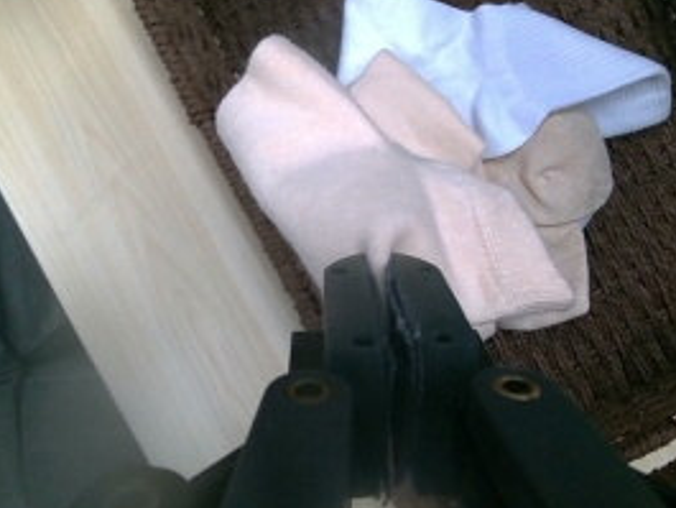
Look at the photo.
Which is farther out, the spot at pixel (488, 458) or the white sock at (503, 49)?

Probably the white sock at (503, 49).

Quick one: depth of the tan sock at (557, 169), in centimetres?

Its depth is about 29.8 centimetres.

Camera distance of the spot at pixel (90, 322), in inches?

Looks like 13.9 inches.

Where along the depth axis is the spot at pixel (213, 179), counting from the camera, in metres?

About 0.347 metres.

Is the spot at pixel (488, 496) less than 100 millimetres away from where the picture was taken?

yes

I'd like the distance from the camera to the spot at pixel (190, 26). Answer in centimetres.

Somewhere near 27.7 centimetres.

